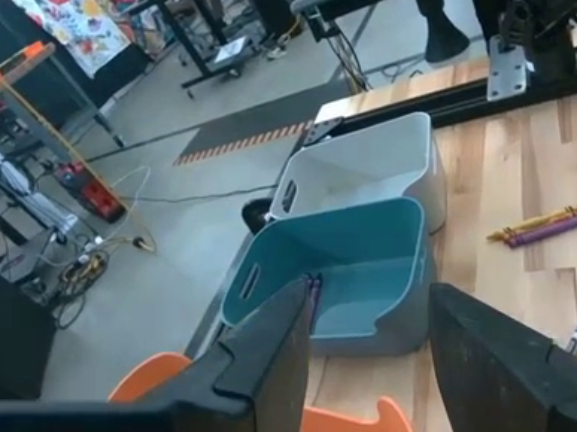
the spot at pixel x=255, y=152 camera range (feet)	9.9
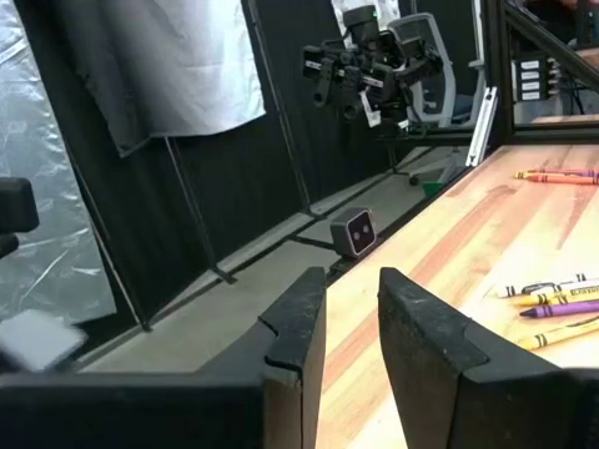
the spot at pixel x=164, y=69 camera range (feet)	5.6
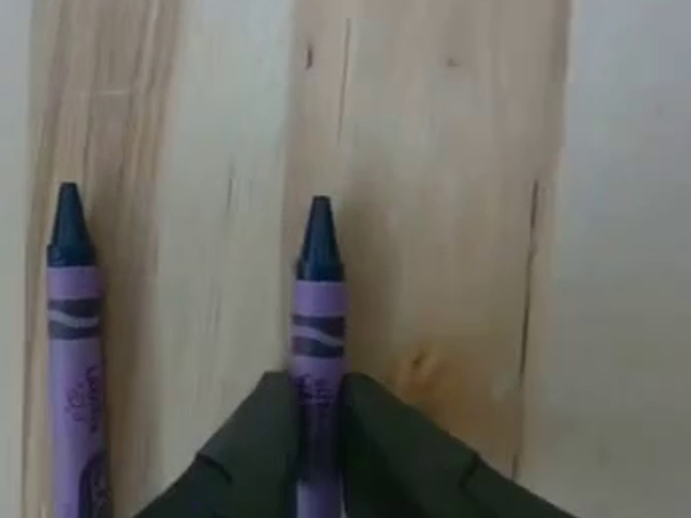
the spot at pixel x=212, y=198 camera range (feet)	0.3
